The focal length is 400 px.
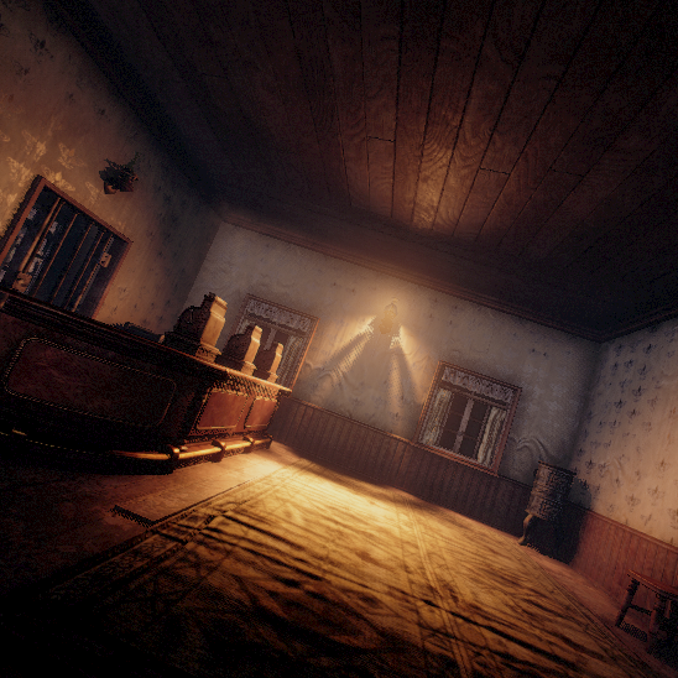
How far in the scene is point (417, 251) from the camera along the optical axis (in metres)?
6.82

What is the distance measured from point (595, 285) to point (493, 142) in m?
3.09

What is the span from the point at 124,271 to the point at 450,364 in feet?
18.8

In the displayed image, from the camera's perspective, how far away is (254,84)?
4403mm

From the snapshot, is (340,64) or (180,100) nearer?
(340,64)

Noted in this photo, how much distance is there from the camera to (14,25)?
3942mm

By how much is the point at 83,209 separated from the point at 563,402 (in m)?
8.07

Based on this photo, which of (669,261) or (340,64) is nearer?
(340,64)

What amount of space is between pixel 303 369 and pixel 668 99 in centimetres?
620

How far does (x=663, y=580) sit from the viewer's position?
3964 millimetres

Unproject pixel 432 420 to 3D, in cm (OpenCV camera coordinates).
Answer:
(172, 149, 716)

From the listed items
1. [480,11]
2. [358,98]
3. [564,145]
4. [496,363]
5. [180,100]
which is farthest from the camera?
[496,363]

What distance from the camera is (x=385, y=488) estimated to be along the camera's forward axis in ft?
21.7

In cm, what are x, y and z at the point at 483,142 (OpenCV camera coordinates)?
(145, -196, 392)

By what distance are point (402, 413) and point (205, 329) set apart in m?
4.55

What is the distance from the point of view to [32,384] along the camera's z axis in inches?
109

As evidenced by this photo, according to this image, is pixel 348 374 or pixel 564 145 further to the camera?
pixel 348 374

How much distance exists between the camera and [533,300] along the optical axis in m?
6.91

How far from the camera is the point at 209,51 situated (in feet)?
13.7

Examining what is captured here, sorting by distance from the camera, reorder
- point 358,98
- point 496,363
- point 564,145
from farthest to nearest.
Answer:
point 496,363
point 358,98
point 564,145

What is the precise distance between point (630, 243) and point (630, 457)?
289 centimetres

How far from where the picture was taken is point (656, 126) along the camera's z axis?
3.06m

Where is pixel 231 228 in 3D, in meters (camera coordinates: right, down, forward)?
(-2.22, -2.31, 8.42)
